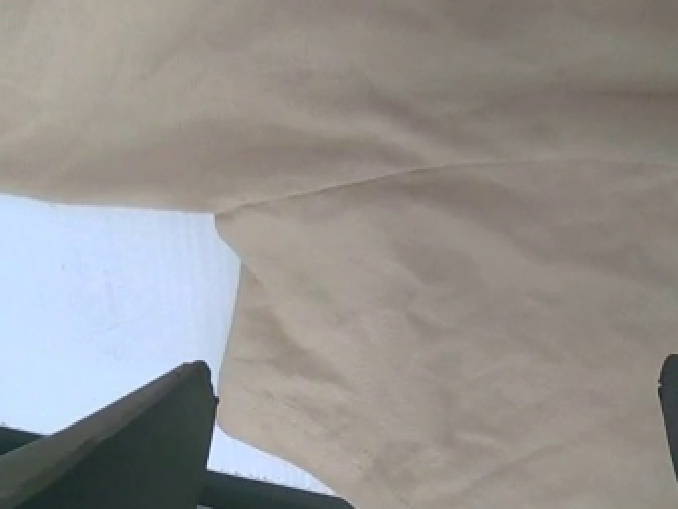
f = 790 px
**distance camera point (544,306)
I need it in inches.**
Roughly 9.3 inches

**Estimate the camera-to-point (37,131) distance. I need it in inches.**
Roughly 11.2 inches

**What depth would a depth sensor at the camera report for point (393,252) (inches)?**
Roughly 9.8 inches

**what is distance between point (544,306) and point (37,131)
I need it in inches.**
Roughly 7.2 inches

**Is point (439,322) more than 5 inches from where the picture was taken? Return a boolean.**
True

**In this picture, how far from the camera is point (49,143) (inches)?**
Roughly 11.2 inches

